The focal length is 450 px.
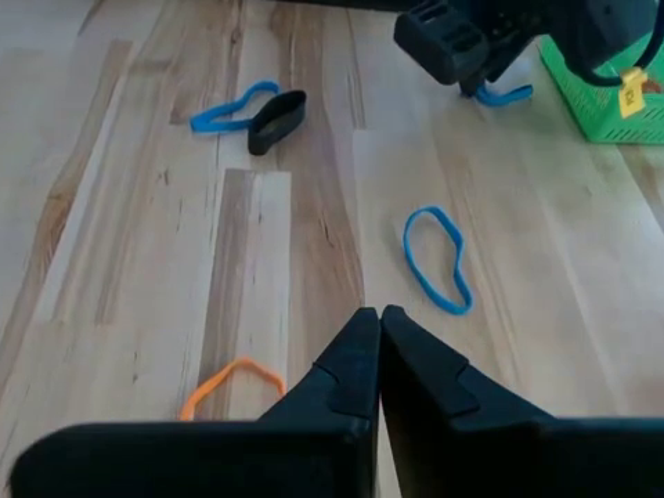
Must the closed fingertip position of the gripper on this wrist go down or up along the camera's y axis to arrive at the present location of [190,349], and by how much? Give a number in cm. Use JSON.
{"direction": "down", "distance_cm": 3.3}

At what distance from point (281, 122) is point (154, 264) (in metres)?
0.130

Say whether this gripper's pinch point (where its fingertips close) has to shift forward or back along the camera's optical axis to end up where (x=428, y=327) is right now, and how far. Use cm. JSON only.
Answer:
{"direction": "forward", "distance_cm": 14.5}

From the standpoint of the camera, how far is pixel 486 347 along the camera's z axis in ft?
0.823

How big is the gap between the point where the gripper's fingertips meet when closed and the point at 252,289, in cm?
15.7

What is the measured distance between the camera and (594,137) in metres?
0.355

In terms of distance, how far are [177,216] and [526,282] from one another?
22.0 centimetres

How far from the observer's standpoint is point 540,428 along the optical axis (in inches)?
1.47

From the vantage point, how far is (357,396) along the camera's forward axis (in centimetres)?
6.3

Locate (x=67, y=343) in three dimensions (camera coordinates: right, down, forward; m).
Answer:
(-0.133, 0.048, 0.226)

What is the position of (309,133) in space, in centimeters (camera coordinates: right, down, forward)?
(-1.7, -8.5, 33.0)

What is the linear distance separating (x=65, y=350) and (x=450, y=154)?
0.276 meters

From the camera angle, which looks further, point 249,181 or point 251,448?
point 249,181

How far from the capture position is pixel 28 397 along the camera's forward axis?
8.29 inches

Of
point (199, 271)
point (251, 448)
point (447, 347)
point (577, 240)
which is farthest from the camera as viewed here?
point (577, 240)

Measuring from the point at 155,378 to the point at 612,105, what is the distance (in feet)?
1.169

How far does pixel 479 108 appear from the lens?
370 millimetres

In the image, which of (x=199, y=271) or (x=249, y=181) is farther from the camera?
(x=249, y=181)

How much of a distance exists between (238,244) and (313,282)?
0.051 metres

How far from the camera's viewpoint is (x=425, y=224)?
0.295m

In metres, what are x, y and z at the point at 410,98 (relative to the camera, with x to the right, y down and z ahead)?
(0.064, -0.123, 0.366)

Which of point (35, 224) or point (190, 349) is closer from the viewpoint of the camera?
point (190, 349)

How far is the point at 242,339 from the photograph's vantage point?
9.36 inches

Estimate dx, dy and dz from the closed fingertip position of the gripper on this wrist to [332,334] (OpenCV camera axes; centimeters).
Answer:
(-1.2, 2.8, 13.6)

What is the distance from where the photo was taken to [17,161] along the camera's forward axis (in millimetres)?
286

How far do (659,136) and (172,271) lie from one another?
0.383 m

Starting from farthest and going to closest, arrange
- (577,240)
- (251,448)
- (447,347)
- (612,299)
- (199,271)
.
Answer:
(577,240) → (612,299) → (199,271) → (447,347) → (251,448)
